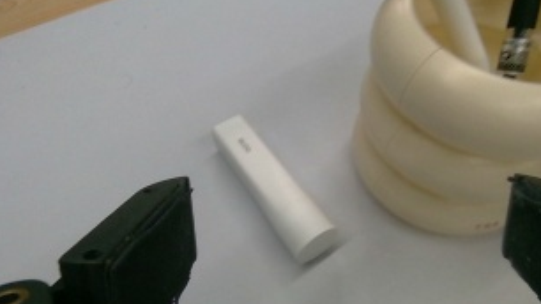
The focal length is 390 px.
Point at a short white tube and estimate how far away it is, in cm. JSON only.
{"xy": [274, 188], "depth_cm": 19.1}
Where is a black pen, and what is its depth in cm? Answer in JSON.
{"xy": [525, 6], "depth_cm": 16.3}
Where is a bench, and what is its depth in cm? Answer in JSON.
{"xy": [68, 121], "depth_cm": 23.9}
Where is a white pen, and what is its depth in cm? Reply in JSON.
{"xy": [451, 9], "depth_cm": 14.8}
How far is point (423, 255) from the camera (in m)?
0.197
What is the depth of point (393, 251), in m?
0.197
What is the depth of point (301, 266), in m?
0.192
